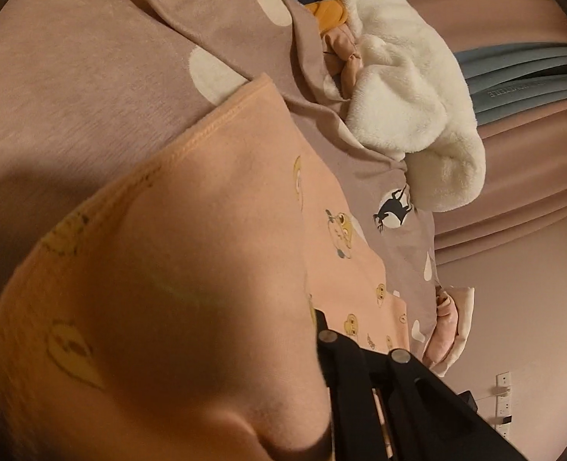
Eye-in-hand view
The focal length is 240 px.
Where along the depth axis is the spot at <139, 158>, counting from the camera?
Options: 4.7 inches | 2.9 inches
2.9 inches

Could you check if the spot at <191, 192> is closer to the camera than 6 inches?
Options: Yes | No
Yes

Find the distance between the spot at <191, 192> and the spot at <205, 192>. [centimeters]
0.5 centimeters.

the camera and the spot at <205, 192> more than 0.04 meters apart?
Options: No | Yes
Yes

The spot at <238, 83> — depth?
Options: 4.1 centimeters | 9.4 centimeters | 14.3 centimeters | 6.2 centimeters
14.3 centimeters

